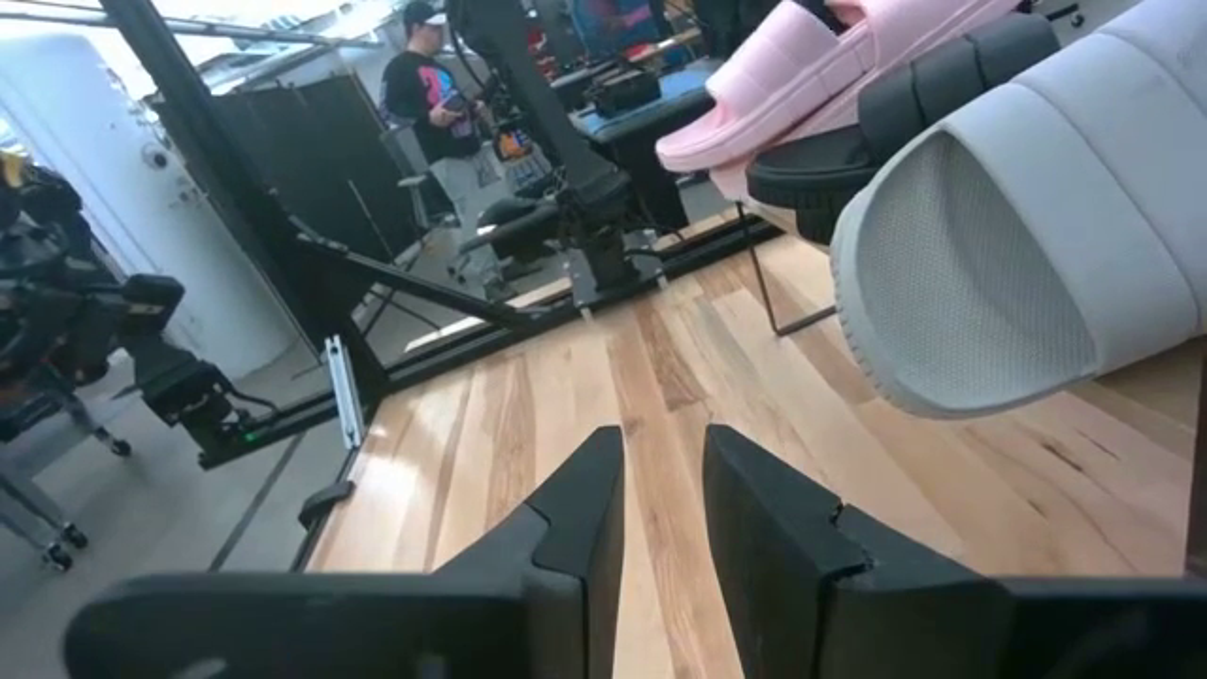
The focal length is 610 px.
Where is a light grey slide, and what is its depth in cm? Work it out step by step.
Pixel: (1021, 248)
Opposite edges: (981, 97), (1134, 361)
Apparent size = √((1134 − 981)² + (361 − 97)²) = 305 px
Actual size ≈ 9.1 cm
Depth = focal length × actual size ÷ apparent size = 610 × 9.1 ÷ 305 = 18.2 cm
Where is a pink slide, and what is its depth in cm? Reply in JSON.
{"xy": [798, 66], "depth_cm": 38.5}
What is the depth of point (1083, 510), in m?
0.33
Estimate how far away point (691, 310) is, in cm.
70.6
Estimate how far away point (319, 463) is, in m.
0.75
